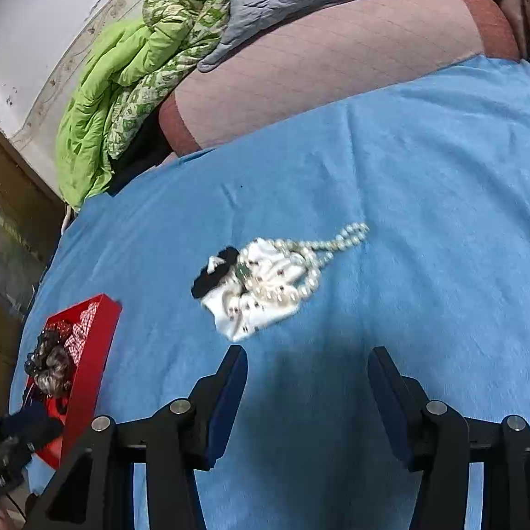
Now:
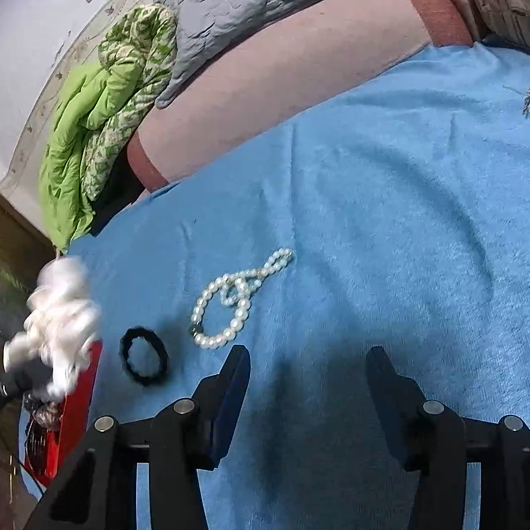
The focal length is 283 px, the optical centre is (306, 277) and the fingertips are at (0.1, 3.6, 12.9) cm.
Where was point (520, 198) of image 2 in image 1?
out of view
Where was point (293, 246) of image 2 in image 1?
[365, 222]
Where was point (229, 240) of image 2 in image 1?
[286, 211]
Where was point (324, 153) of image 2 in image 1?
[387, 138]
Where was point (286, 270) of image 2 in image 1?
[361, 244]
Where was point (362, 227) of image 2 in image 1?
[435, 211]
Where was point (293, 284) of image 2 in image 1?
[368, 258]
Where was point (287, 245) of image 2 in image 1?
[359, 220]
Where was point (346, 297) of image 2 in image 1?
[427, 275]
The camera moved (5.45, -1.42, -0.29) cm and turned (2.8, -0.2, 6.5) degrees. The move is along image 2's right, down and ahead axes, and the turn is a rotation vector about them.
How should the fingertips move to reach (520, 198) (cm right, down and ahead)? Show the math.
Match in image 1: out of view, so can't triangulate
Depth by eye ≈ 14.4 cm
Right of the camera ≈ 14.3 cm
Down from the camera ≈ -5.3 cm
From the fingertips = (right, down, depth) - fingertips = (14.3, -5.3, 14.4) - (0.1, 3.6, 12.9) = (14.2, -8.9, 1.5) cm
Is that point where the fingertips would close? no
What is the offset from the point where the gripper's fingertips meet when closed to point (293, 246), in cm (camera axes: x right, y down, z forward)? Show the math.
Match in image 1: (365, 222)
Lens distortion: small
Corrected for the turn = (365, 222) rotated by (-2.8, 0.2, -6.5) degrees = (360, 230)
Shift in x = 360 - 293 = 67 px
Pixels from centre = 360 - 306 = 54 px
Depth = (focal length * move right - pixels from centre * move ahead) / shift = (283 * 5.45 - 54 * (-0.29)) / 67 = (1542.35 - (-15.66)) / 67 = 1558.01 / 67 = 23.3 cm
Right of the camera = (x - centre x) * depth / focal length = (293 - 306) * 23.3 / 283 = -1.1 cm
Down from the camera = (y - centre y) * depth / focal length = (246 - 277) * 23.3 / 283 = -2.6 cm
From the fingertips = (right, down, depth) - fingertips = (-1.1, -2.6, 23.3) - (0.1, 3.6, 12.9) = (-1.2, -6.2, 10.4) cm
Is that point where the fingertips would close? no
